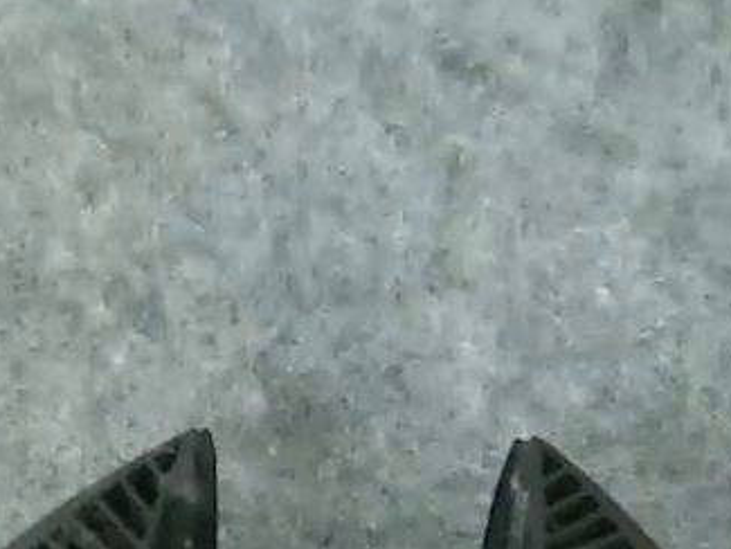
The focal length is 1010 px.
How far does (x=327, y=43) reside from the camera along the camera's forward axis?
0.142 metres

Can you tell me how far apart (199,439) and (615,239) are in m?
0.063

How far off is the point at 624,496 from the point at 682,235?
0.119ft

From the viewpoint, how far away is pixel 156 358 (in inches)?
5.34

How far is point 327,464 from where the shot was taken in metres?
0.135

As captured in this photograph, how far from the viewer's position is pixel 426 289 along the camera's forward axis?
139mm

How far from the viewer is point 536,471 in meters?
0.117

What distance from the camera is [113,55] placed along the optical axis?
14.0 cm

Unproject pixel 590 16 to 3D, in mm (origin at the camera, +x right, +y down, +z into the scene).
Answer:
(31, -36, 145)

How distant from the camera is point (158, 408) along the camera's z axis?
135 millimetres

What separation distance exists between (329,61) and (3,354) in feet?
0.197

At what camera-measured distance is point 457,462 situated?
5.37 inches

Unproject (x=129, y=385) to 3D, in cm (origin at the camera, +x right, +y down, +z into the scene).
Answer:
(-3.2, 1.5, 13.5)

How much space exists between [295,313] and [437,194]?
0.084 feet

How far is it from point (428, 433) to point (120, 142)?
0.190 feet

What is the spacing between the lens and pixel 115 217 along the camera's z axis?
13.8 centimetres

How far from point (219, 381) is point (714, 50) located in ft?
0.270

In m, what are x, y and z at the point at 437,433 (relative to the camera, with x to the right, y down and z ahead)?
(0.010, 0.021, 0.137)
